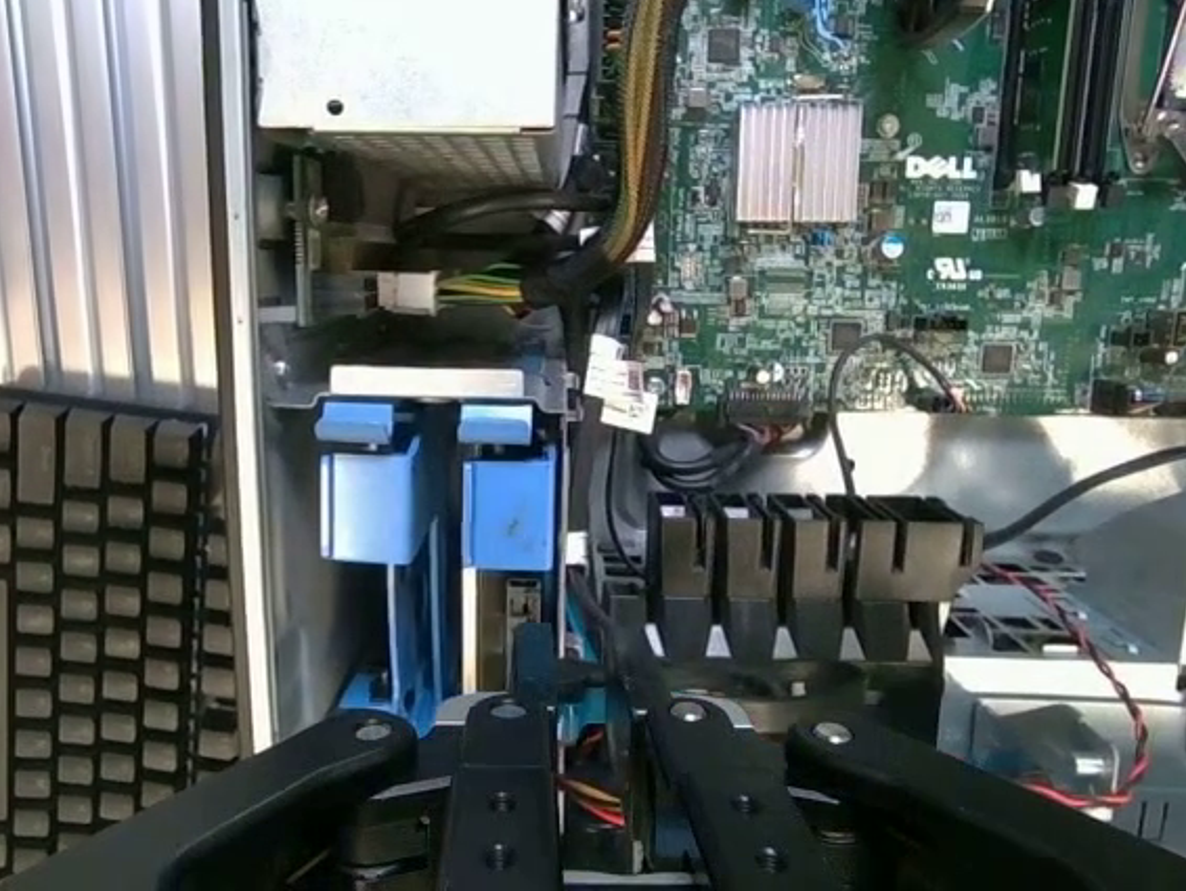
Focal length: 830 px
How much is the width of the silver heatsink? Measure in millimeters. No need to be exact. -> 43
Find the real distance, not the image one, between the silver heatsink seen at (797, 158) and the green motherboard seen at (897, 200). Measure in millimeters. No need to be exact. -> 45
